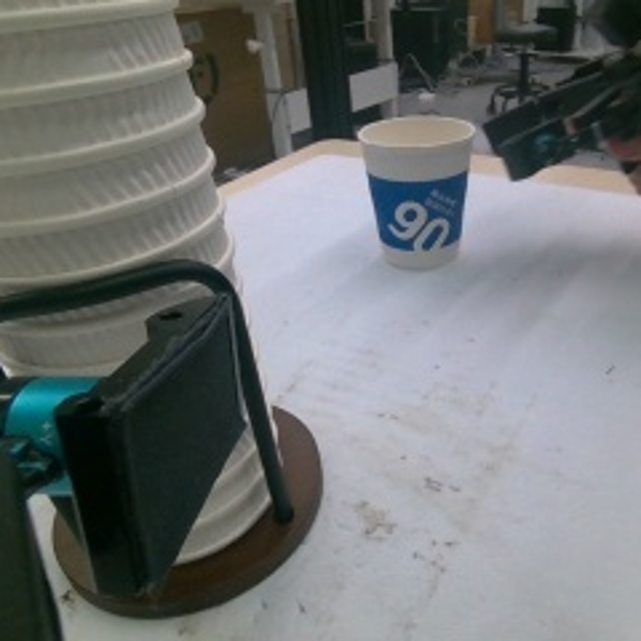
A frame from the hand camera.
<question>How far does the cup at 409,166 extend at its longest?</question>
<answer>About 110 millimetres</answer>
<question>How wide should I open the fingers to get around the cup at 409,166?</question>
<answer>About 63 millimetres</answer>
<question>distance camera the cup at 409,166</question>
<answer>About 368 millimetres</answer>
